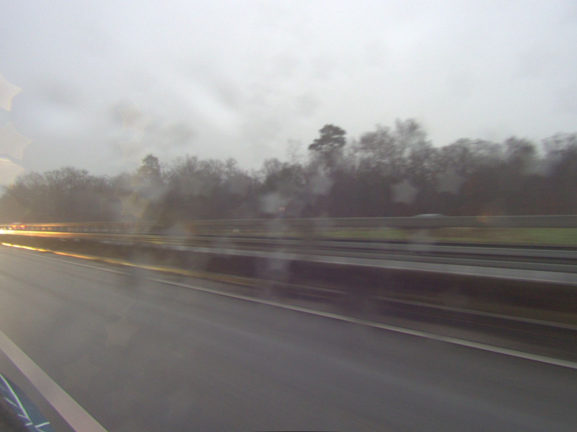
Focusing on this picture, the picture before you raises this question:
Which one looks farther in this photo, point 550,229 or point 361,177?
point 361,177

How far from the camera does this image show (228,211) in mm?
59654

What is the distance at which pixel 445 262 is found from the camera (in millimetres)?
6190

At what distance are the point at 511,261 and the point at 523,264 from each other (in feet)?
0.56

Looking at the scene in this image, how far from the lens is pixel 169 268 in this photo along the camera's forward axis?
10720 mm

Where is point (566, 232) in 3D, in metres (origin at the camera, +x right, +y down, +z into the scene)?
(4.12, 0.24, 5.23)

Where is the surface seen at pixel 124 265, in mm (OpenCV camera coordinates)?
(-5615, 1640, 12493)

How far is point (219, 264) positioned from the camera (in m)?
9.64

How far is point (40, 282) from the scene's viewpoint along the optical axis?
9.19 metres

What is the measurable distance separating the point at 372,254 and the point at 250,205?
52.3m

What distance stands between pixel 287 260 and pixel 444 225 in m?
4.50

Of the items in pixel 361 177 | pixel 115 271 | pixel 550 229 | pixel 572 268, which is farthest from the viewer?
pixel 361 177

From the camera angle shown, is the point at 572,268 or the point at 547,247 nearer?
the point at 572,268

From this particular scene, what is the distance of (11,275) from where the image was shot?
10.5 m

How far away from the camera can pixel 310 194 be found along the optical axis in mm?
70499

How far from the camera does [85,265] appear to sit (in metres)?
12.8

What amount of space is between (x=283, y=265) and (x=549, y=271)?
5924 mm

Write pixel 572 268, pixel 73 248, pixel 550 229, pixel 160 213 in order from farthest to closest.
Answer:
1. pixel 160 213
2. pixel 73 248
3. pixel 550 229
4. pixel 572 268

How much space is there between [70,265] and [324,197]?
48.4 meters

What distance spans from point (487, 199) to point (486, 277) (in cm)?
138

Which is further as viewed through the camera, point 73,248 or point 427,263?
point 73,248

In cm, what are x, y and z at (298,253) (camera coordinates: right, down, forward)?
(24, 86, 838)

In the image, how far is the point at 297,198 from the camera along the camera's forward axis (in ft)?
184
